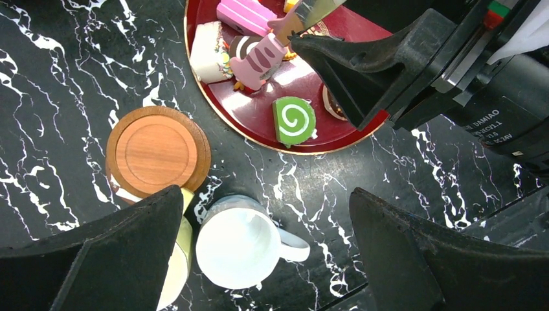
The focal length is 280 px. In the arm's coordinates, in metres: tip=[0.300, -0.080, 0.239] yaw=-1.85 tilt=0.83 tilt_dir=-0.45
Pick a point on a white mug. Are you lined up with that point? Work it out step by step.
White mug: pixel (243, 244)
Going straight down, the gripper lands at: (237, 161)
Offset right in the picture ≈ 0.000 m
Offset up in the picture ≈ -0.085 m
Picture right, in the arm's axes = (cos(yaw), sin(yaw)) = (cos(-1.85), sin(-1.85)) = (-0.276, -0.961)
Picture up, in the arm's axes = (-sin(yaw), cos(yaw)) = (0.961, -0.276)
Move = offset right × picture right + offset up × picture up = 0.000 × (-0.276, -0.961) + (-0.085) × (0.961, -0.276) = (-0.082, 0.023) m
Goal = tip + move = (0.300, -0.080) + (-0.082, 0.023) = (0.218, -0.057) m
Distance to move = √((-0.082)² + 0.023²) = 0.085 m
Lined up (within 0.02 m)? 0.085 ≥ 0.02, so no
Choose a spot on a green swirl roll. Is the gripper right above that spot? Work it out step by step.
Green swirl roll: pixel (292, 109)
Going straight down, the gripper lands at: (237, 161)
Offset right in the picture ≈ 0.064 m
Offset up in the picture ≈ 0.064 m
Picture right, in the arm's axes = (cos(yaw), sin(yaw)) = (cos(-1.85), sin(-1.85)) = (-0.276, -0.961)
Picture up, in the arm's axes = (-sin(yaw), cos(yaw)) = (0.961, -0.276)
Move = offset right × picture right + offset up × picture up = 0.064 × (-0.276, -0.961) + 0.064 × (0.961, -0.276) = (0.044, -0.079) m
Goal = tip + move = (0.300, -0.080) + (0.044, -0.079) = (0.344, -0.159) m
Distance to move = √(0.044² + (-0.079)²) = 0.090 m
Lined up (within 0.02 m)? 0.090 ≥ 0.02, so no
